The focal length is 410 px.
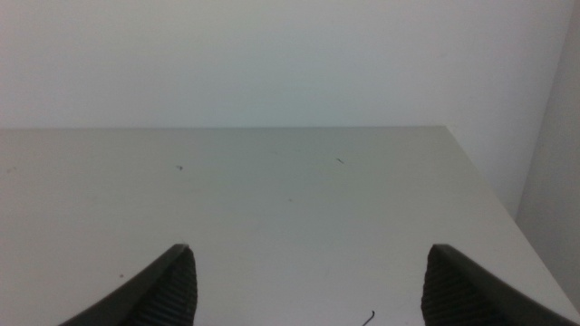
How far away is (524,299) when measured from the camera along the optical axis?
85 millimetres

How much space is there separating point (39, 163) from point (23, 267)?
20.7 centimetres

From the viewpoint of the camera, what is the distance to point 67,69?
612 millimetres

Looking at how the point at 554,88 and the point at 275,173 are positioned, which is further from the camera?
the point at 554,88

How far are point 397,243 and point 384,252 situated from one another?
20 millimetres

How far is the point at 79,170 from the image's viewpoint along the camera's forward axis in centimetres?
51.7

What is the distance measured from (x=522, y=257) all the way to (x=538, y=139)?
14.11 inches

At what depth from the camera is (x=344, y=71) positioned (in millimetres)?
616

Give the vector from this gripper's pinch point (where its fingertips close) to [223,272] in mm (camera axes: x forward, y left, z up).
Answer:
(249, 66, -67)

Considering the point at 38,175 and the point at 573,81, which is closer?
the point at 38,175

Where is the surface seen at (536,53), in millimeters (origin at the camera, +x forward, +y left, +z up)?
(604, -361, 159)

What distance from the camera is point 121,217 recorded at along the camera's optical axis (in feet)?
1.431

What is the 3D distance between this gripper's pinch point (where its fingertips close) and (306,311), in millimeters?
228

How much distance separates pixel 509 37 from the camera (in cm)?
59.3

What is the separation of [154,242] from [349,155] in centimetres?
28.3

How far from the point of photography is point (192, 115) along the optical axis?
0.649m

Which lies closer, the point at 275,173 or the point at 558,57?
the point at 275,173

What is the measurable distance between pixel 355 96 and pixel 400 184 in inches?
7.47

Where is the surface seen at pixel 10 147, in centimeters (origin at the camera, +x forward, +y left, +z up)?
(57.7, 39.2, 2.1)

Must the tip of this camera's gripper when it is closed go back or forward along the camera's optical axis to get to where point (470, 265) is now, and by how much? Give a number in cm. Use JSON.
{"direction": "back", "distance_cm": 1.9}

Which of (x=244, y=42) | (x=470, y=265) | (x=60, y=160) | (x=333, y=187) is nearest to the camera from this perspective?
(x=470, y=265)

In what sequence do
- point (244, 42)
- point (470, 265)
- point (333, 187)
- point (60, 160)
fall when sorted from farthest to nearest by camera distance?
1. point (244, 42)
2. point (60, 160)
3. point (333, 187)
4. point (470, 265)

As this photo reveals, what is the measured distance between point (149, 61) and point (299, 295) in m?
0.430

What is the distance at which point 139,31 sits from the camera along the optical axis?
586 mm

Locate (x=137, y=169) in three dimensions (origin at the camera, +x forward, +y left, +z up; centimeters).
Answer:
(52.5, 19.5, -1.0)

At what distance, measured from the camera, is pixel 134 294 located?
0.281 ft

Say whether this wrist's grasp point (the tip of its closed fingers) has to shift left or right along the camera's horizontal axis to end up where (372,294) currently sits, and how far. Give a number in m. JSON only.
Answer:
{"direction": "right", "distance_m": 0.063}
